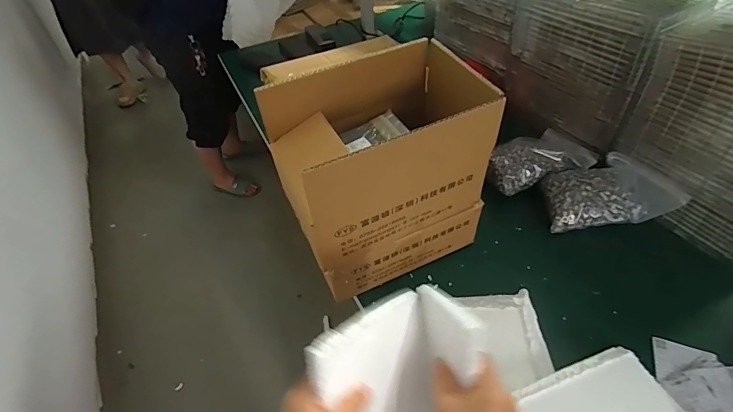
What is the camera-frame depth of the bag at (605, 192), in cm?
70.6
